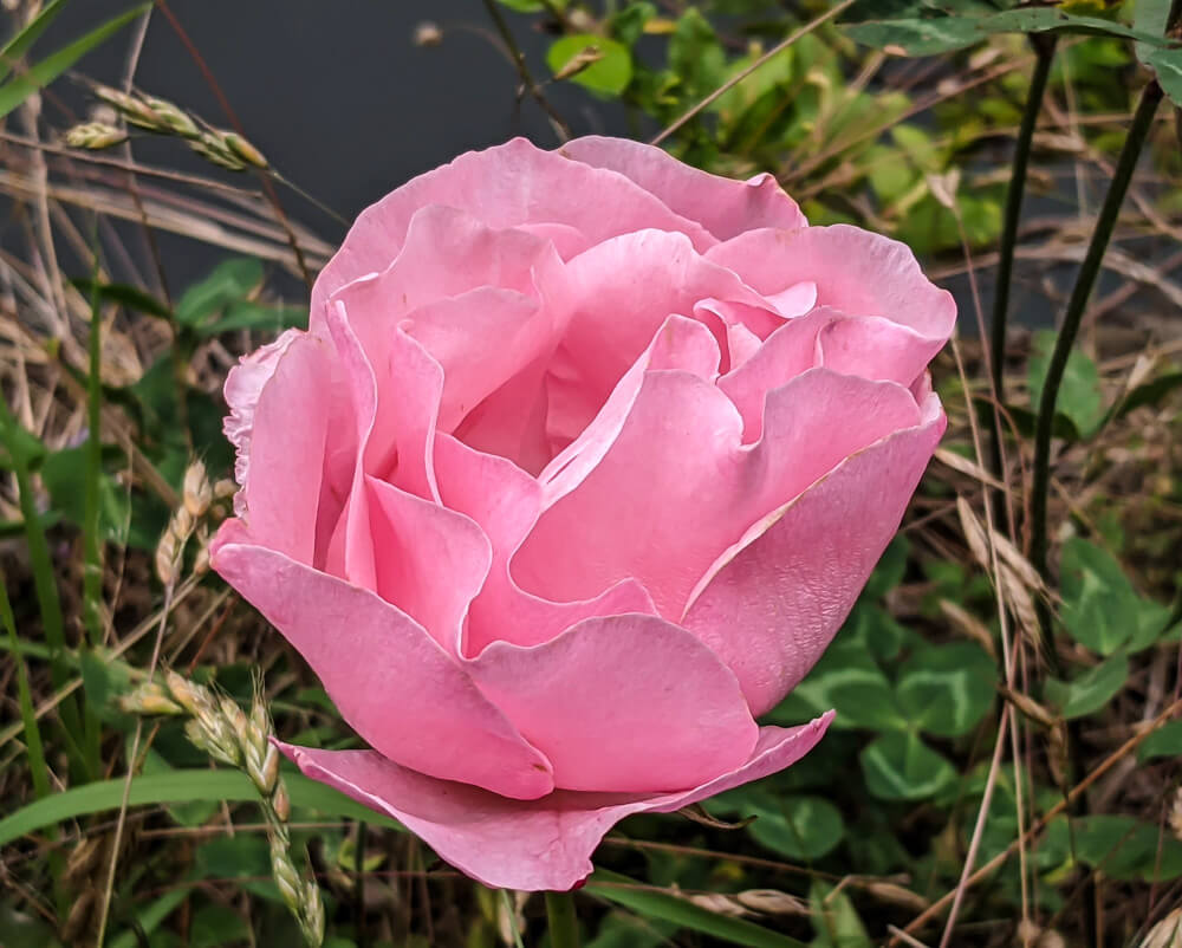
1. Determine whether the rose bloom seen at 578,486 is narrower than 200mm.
Yes
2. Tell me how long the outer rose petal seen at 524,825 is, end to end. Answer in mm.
61mm
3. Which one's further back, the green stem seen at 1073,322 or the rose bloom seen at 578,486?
The green stem
